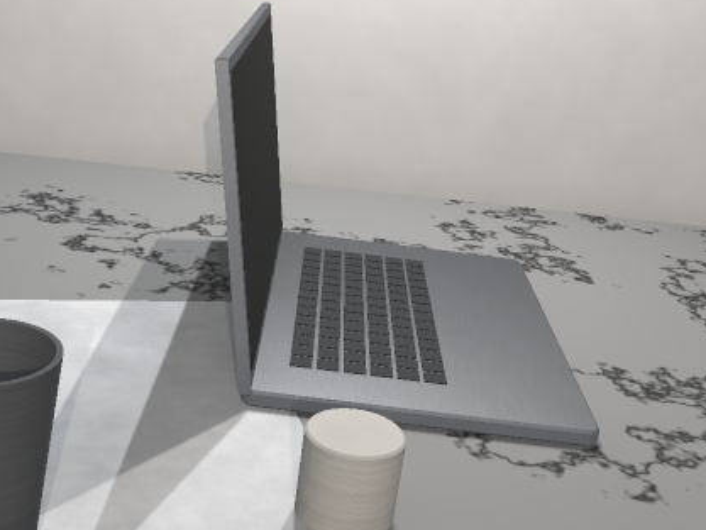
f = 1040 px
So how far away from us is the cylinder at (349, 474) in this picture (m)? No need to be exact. 0.54
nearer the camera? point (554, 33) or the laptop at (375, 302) laptop at (375, 302)
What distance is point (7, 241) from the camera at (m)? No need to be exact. 0.92
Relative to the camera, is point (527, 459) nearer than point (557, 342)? yes
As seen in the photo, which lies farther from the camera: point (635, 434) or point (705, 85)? point (705, 85)
